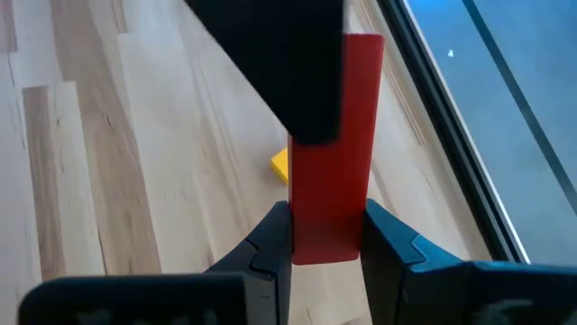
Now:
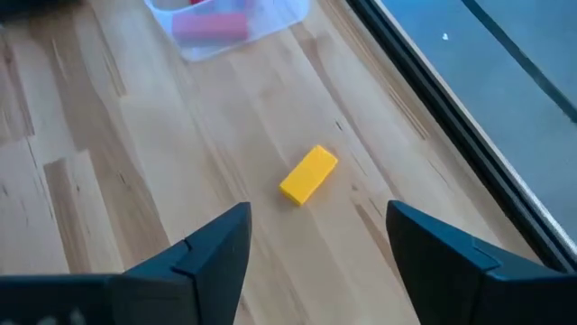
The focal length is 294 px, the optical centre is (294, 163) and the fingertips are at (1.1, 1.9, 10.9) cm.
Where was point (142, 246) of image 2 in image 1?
[118, 196]
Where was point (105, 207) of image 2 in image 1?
[84, 146]
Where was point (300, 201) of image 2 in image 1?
[287, 178]
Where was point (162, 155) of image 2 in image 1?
[155, 104]
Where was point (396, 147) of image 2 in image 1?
[391, 147]
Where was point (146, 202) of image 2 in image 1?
[129, 149]
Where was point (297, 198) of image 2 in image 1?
[284, 174]
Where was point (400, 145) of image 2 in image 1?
[396, 146]
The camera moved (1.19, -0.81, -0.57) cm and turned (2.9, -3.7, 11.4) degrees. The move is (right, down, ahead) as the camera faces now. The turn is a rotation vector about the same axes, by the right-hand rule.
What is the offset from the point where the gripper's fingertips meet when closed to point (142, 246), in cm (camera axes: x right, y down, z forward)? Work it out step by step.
Same point in image 1: (118, 196)
Lens distortion: small
With the camera's turn undone = (118, 196) rotated by (-2.9, 3.7, -11.4) degrees = (152, 241)
Parallax in x = 152 − 142 = 10 px
Pixels from centre = 152 − 294 = -142 px
Depth = (focal length × move right − pixels from centre × move ahead) ÷ parallax = (294 × 1.19 − (-142) × (-0.57)) ÷ 10 = (349.86 − 80.94) ÷ 10 = 268.92 ÷ 10 = 26.9 cm
Right of the camera = (x − centre x) × depth ÷ focal length = (142 − 294) × 26.9 ÷ 294 = -13.9 cm
Down from the camera = (y − centre y) × depth ÷ focal length = (246 − 163) × 26.9 ÷ 294 = 7.6 cm
Offset = (right, down, depth) − fingertips = (-13.9, 7.6, 26.9) − (1.1, 1.9, 10.9) = (-15.0, 5.7, 16.0) cm
Between the fingers? no
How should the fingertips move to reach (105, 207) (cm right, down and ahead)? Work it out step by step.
Same point in image 1: (84, 146)
Lens distortion: small
With the camera's turn undone = (84, 146) rotated by (-2.9, 3.7, -11.4) degrees = (113, 200)
Parallax in x = 113 − 105 = 8 px, too small to triangulate
Depth ≈ 28.7 cm
Right of the camera ≈ -18.8 cm
Down from the camera ≈ 4.3 cm
Offset = (right, down, depth) − fingertips = (-18.8, 4.3, 28.7) − (1.1, 1.9, 10.9) = (-19.9, 2.4, 17.8) cm
Between the fingers? no
